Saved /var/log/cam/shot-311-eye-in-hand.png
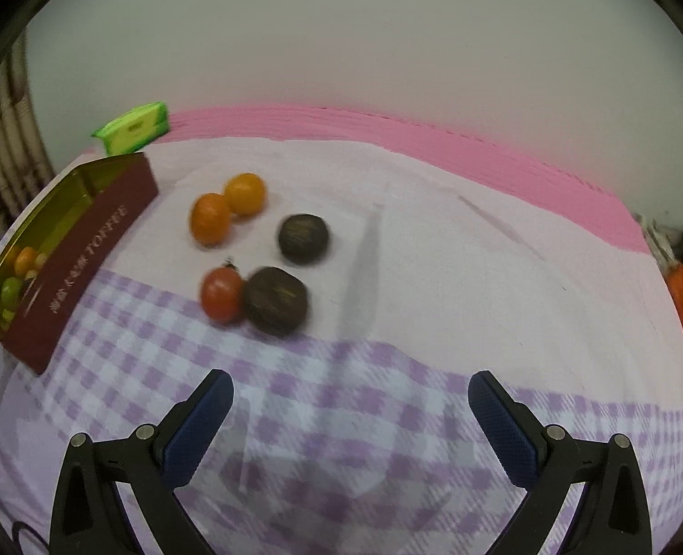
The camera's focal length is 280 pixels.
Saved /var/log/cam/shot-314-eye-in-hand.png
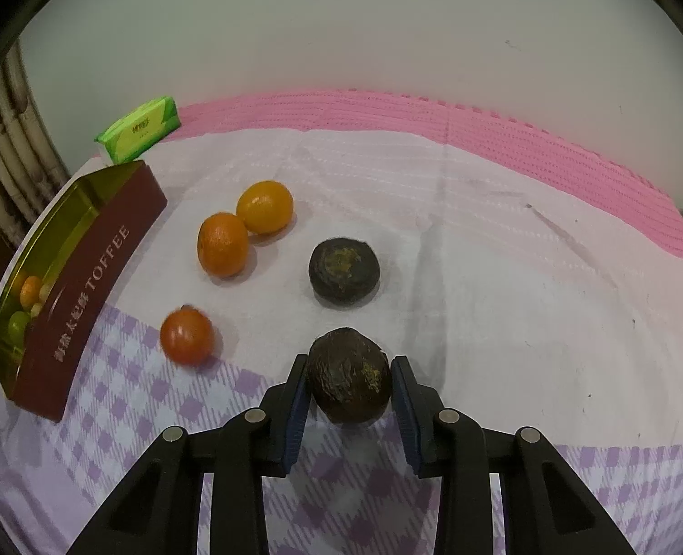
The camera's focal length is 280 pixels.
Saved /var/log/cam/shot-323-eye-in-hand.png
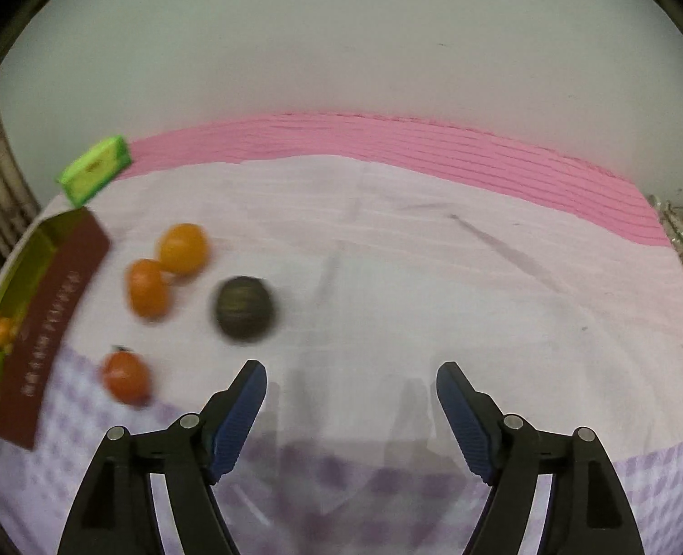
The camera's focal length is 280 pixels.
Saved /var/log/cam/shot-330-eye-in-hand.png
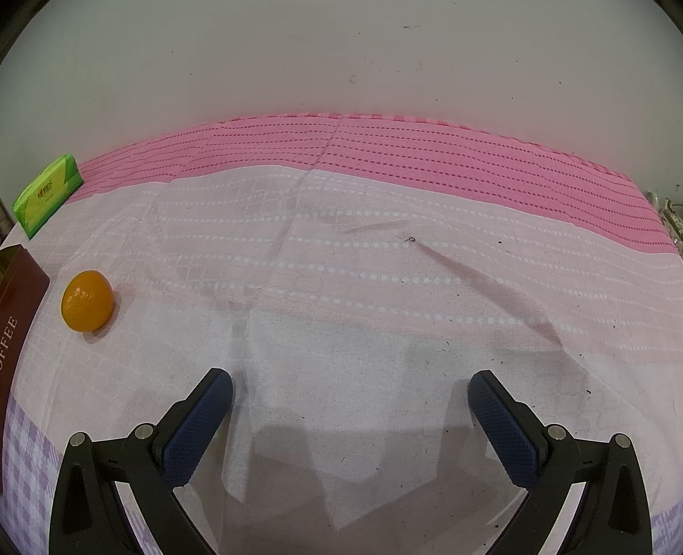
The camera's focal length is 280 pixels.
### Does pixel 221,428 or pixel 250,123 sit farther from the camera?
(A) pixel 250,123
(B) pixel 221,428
A

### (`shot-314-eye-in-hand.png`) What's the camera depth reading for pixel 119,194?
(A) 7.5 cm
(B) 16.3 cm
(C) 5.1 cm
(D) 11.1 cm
B

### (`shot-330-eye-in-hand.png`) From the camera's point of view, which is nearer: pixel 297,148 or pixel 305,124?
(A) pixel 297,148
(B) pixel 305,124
A

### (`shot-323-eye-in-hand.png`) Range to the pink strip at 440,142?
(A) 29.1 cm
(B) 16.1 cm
A

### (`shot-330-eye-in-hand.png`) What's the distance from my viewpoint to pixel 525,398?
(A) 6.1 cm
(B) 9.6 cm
B

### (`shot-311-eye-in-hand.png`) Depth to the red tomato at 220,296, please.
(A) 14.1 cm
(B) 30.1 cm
A

